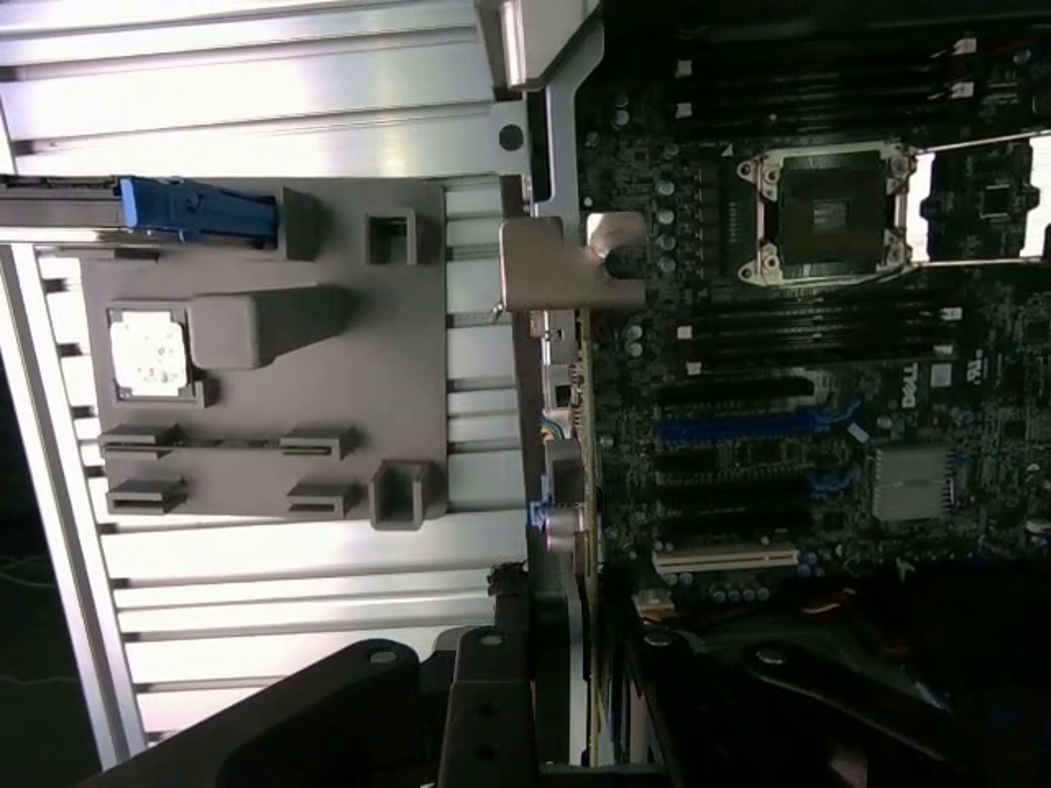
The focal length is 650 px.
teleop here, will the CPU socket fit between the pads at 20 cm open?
yep
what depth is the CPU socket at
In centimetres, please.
approximately 35.4 cm
